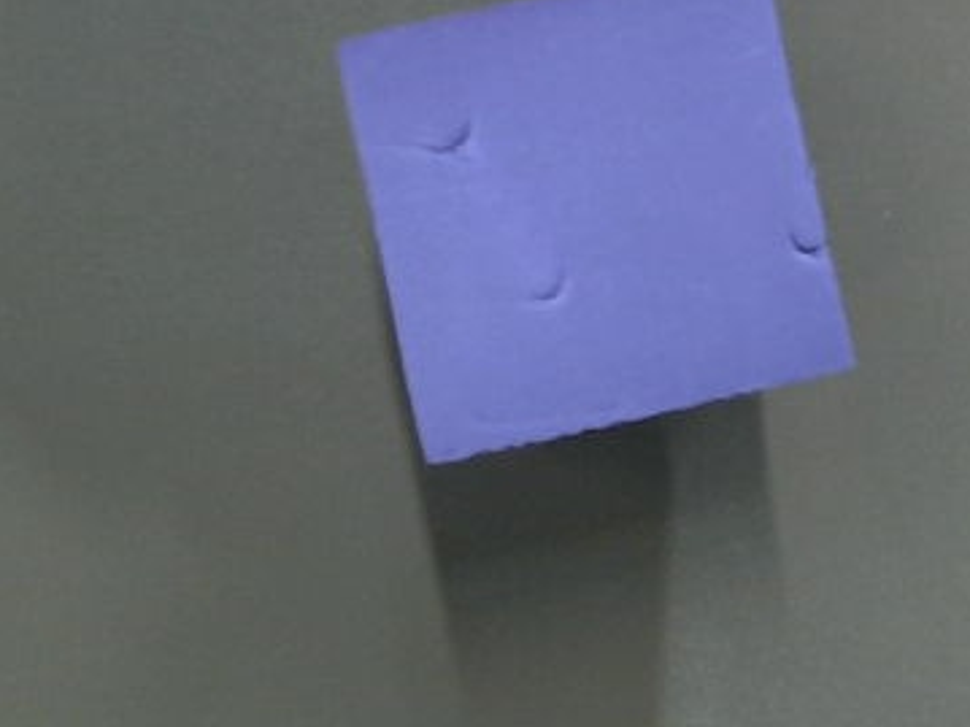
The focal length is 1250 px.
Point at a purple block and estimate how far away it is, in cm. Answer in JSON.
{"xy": [601, 228], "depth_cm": 17.3}
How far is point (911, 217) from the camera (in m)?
0.235
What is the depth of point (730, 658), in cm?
23.5
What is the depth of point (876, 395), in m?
0.235
